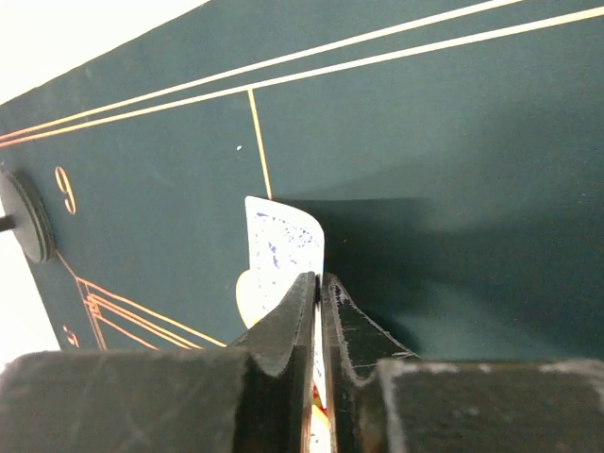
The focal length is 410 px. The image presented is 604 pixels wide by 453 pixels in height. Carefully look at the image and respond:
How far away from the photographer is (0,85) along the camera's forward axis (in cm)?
42.0

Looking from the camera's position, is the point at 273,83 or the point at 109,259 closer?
the point at 273,83

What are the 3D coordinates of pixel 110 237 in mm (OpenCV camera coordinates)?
(-157, 9, 344)

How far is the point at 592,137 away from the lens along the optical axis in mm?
97

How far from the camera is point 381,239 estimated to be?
15.2 cm

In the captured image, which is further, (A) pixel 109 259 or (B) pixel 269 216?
(A) pixel 109 259

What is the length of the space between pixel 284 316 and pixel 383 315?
7.2 centimetres

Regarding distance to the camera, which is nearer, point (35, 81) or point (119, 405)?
point (119, 405)

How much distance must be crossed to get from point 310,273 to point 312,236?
21 millimetres

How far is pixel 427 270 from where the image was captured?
142 millimetres

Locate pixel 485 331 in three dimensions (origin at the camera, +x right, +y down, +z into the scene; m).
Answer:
(0.062, 0.035, 0.134)

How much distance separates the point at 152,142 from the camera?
247 millimetres

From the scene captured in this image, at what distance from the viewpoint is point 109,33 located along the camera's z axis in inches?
9.49

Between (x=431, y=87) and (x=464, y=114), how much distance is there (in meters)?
0.013

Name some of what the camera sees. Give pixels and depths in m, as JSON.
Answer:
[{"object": "felt mat", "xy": [499, 189], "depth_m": 0.116}]

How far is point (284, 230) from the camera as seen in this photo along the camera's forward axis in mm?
176

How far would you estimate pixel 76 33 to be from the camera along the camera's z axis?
270mm

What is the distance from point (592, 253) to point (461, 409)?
0.325 ft
